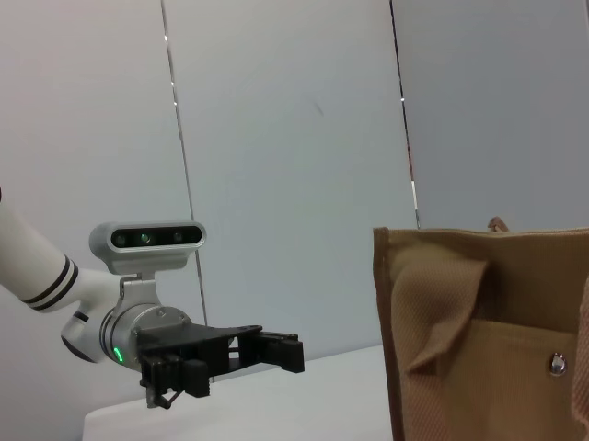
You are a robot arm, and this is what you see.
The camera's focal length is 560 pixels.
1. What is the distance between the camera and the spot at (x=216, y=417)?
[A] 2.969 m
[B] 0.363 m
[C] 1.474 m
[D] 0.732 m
[D] 0.732 m
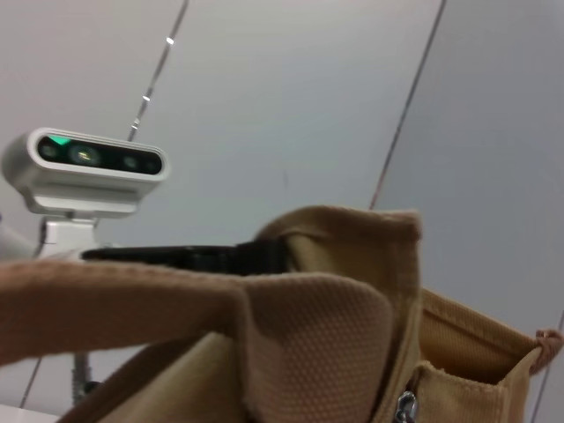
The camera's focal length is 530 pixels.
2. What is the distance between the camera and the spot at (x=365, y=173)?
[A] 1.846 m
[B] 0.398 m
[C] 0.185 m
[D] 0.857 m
[D] 0.857 m
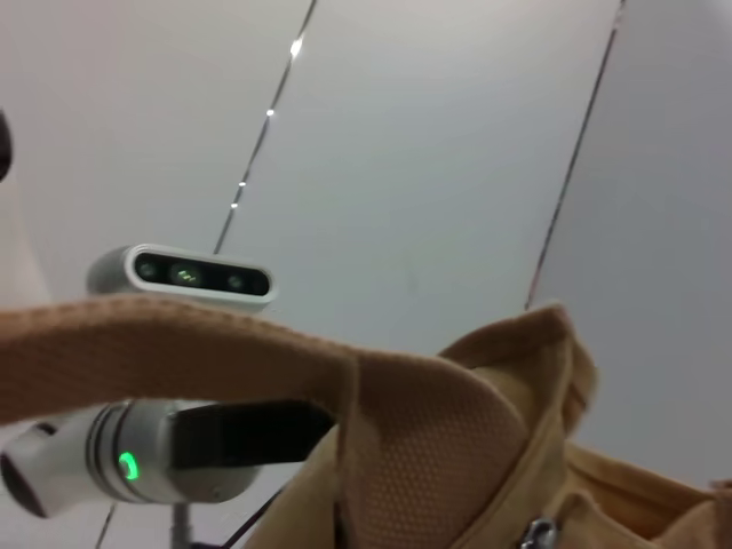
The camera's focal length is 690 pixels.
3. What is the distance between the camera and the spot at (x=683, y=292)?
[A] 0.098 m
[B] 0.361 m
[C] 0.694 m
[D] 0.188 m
[C] 0.694 m
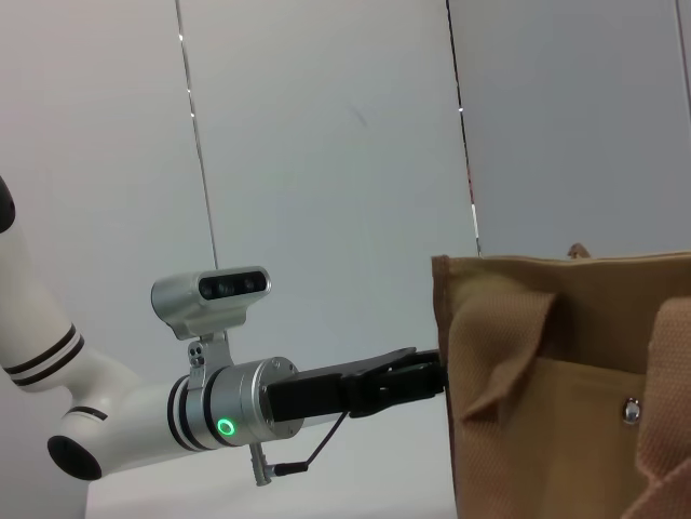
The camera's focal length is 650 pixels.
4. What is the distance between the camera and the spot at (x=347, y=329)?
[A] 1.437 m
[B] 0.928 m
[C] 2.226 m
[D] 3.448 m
[B] 0.928 m
